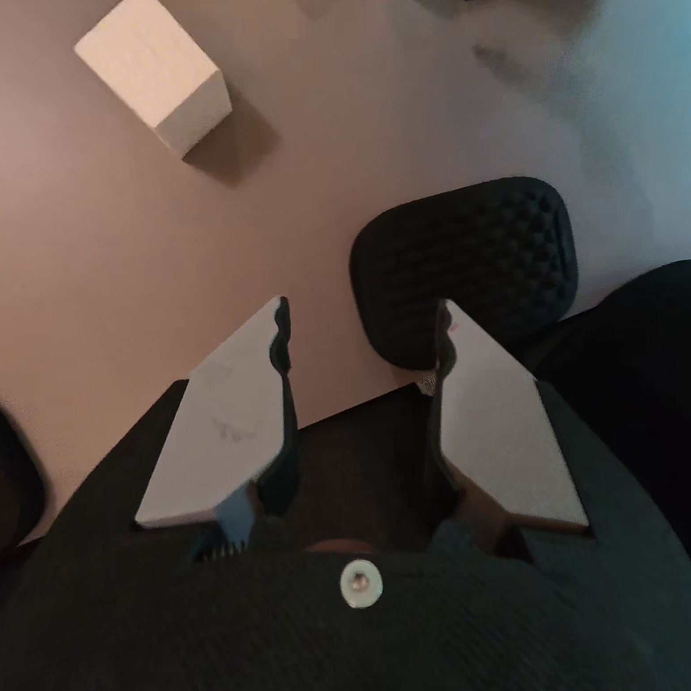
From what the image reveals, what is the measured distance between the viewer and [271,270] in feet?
0.856

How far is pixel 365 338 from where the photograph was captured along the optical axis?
11.02 inches

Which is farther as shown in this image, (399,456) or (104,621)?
(399,456)

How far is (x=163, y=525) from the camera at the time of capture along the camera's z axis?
64 mm

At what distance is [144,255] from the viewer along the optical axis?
24.6cm

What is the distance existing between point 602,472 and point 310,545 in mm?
236

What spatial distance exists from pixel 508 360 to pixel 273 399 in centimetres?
6.3

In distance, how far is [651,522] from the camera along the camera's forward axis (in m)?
0.059

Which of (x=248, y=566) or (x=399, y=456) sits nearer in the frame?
(x=248, y=566)

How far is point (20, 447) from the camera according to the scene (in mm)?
251

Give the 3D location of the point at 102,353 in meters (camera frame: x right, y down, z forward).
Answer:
(-0.163, 0.004, 0.253)

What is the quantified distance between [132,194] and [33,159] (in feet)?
0.184

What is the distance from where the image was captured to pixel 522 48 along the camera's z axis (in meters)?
0.262

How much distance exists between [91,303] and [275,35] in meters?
0.217

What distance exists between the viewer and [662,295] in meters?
0.268

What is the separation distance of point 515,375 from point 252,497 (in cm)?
6.9

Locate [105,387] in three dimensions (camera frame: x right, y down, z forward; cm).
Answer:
(-16.2, 2.7, 25.6)

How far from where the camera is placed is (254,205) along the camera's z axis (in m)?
0.252

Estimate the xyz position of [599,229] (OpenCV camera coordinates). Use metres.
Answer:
(0.223, -0.102, 0.296)

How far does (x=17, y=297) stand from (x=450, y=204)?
0.296 m
